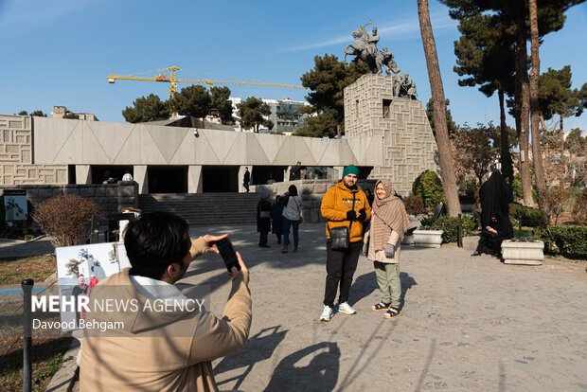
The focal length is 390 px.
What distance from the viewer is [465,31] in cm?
2623

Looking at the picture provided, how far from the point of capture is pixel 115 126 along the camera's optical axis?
72.4ft

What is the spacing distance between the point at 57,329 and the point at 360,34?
26.7m

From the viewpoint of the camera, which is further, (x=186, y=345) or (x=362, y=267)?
(x=362, y=267)

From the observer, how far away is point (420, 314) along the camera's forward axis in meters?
4.88

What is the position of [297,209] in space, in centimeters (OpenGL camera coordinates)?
(10, -33, -952)

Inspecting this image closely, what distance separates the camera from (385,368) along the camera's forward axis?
3459 millimetres

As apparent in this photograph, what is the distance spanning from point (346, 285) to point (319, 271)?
2.54 m

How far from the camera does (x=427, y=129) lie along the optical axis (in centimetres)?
2759

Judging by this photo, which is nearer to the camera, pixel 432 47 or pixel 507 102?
pixel 432 47

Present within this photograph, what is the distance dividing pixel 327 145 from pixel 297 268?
67.9ft

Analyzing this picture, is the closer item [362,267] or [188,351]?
[188,351]

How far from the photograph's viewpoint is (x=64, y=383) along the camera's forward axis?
320 cm

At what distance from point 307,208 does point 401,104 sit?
1406cm

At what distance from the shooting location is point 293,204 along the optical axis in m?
9.52

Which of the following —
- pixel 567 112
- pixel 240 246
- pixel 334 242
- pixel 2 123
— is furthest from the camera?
pixel 567 112

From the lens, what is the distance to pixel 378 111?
25.9m

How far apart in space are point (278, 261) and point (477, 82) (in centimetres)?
2596

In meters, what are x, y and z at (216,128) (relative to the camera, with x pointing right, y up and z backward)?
(-5.20, 4.56, -26.56)

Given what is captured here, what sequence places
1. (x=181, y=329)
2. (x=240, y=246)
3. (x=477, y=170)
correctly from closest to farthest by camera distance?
(x=181, y=329) < (x=240, y=246) < (x=477, y=170)

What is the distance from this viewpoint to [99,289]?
127cm

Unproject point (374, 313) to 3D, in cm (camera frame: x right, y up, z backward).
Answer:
(102, -149, -497)

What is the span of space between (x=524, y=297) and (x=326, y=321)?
2.94 meters
